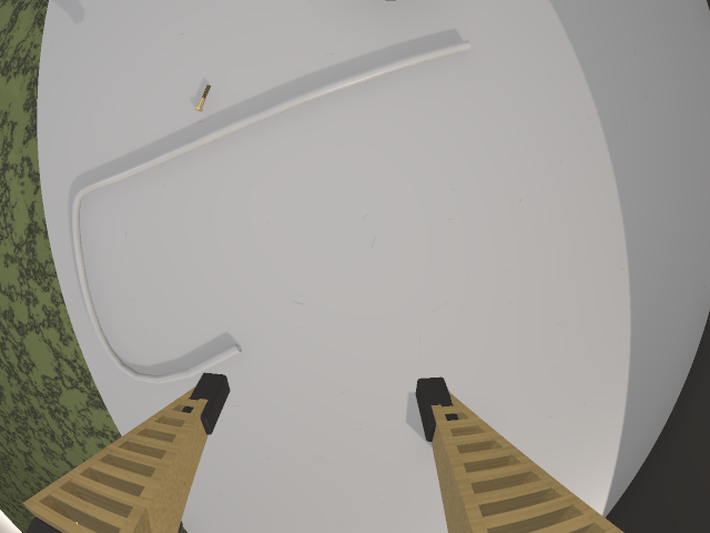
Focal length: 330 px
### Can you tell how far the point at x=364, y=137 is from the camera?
about 18.7 centimetres

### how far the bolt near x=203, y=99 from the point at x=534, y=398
about 35.0 centimetres

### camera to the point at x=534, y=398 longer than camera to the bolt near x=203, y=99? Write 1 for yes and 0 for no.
1

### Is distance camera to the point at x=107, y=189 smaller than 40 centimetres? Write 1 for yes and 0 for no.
1

